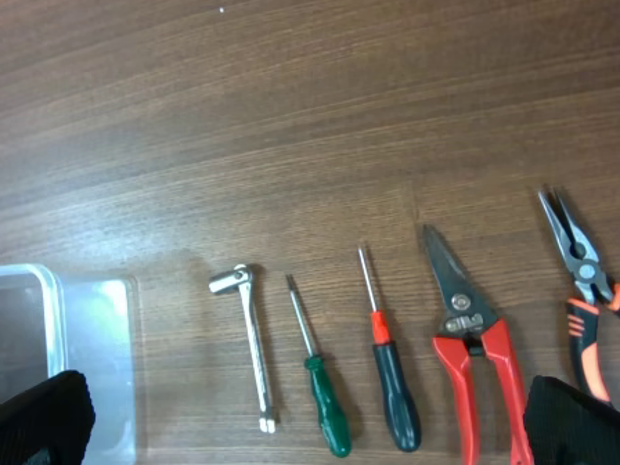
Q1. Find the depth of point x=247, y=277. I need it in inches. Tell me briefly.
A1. The camera sees point x=247, y=277 at a depth of 13.8 in.

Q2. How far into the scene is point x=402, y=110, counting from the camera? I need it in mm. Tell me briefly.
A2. In camera coordinates, point x=402, y=110 has a depth of 341 mm.

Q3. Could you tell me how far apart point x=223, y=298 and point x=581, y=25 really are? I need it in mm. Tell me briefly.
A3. The segment joining point x=223, y=298 and point x=581, y=25 has a length of 334 mm.

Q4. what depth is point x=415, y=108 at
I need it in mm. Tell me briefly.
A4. The z-distance from the camera to point x=415, y=108 is 338 mm.

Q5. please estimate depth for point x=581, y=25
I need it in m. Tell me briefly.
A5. In camera coordinates, point x=581, y=25 has a depth of 0.313 m.

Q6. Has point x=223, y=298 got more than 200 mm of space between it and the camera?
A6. yes

